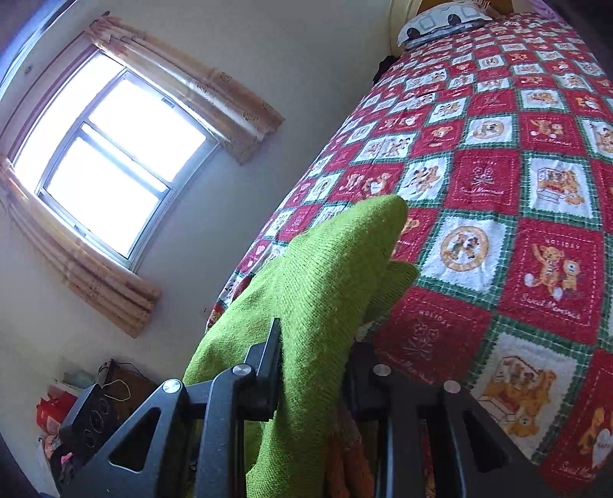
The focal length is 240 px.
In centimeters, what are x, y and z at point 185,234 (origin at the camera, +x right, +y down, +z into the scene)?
(-71.3, -17.1, 123.7)

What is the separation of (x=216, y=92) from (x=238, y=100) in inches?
5.71

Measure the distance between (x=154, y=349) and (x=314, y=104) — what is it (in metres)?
1.965

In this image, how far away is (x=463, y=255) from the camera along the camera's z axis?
0.177m

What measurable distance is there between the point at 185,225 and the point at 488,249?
1.392 metres

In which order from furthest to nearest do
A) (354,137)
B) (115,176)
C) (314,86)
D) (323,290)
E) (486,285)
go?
1. (314,86)
2. (115,176)
3. (354,137)
4. (486,285)
5. (323,290)

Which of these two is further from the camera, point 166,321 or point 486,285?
point 166,321

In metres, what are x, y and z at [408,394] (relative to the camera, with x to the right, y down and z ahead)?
(0.032, 0.041, 0.061)

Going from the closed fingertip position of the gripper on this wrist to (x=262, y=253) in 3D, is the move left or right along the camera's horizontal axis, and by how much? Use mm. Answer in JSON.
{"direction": "left", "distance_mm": 102}

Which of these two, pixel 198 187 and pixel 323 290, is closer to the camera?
pixel 323 290

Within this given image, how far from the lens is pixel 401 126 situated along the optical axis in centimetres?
38.4

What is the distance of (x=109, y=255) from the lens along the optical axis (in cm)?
104.2

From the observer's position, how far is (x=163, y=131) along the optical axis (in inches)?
42.45

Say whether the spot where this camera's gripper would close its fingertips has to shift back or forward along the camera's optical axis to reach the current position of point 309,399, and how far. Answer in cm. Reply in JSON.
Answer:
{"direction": "back", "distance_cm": 6.3}

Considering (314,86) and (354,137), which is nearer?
(354,137)

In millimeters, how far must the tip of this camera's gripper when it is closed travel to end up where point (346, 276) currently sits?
59

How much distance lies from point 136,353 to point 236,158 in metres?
1.402

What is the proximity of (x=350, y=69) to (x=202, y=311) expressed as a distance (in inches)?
83.27

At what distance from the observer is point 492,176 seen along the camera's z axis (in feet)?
0.592

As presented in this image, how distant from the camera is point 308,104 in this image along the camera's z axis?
4.389 feet

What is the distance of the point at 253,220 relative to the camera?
1.400 m

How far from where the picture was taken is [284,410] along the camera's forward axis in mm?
67

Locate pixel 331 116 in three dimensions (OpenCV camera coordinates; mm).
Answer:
(164, -1040, 1427)

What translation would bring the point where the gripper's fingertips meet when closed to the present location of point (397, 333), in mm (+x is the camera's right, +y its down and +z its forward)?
(77, 24, 60)

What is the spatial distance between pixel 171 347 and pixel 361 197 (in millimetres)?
1495

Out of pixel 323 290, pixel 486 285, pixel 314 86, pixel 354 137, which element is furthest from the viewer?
pixel 314 86

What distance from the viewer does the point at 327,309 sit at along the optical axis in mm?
76
